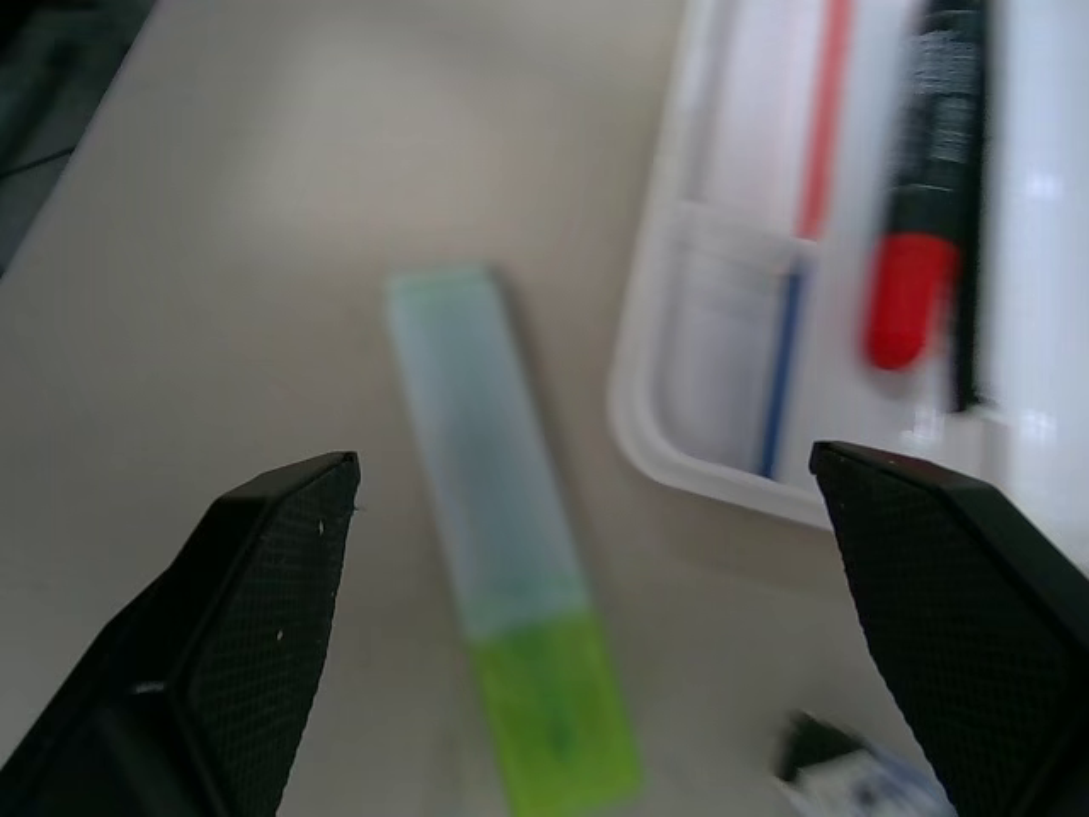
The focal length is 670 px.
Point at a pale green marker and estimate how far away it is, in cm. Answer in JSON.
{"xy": [531, 628], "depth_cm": 14.8}
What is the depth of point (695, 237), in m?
0.17
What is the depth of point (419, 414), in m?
0.16
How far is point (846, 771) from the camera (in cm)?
13.1
